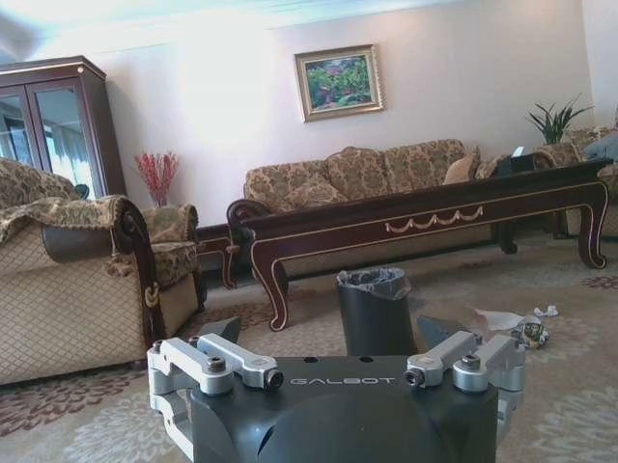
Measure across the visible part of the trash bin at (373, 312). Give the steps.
Physical span: about 19.5 cm
Edges: (342, 316), (407, 309)
Apparent span = sqrt((407 - 342)^2 + (316 - 309)^2) = 65 px
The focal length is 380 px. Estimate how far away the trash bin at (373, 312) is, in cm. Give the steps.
Distance from the camera = focal length * physical span / apparent span = 380 * 19.5 / 65 = 114.0 cm
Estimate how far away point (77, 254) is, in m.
1.314
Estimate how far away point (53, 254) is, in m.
1.289
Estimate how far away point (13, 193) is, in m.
1.681
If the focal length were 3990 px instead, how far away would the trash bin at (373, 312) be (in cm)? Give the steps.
Distance from the camera = focal length * physical span / apparent span = 3990 * 19.5 / 65 = 1197.0 cm
